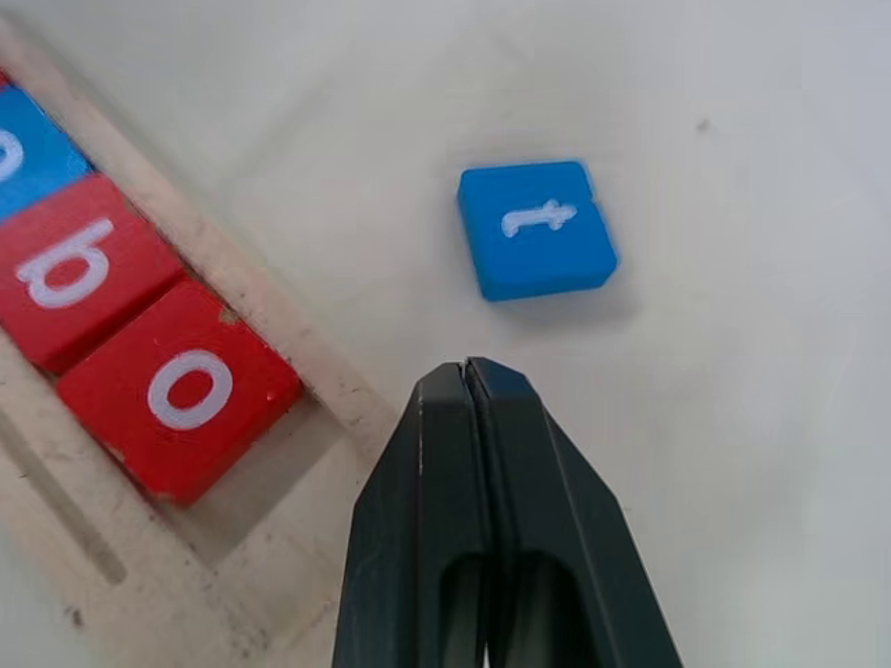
[request] Which side of the blue block near column 533, row 221 is the red block near column 181, row 390 on in the image, left or right?
[reply] Left
[request] The red block near column 181, row 390 wider than 1 cm?
[reply] Yes
[request] Determine whether the long pale wooden tray near column 227, row 581 must move left or right to become horizontally centred in the image.
[reply] Right
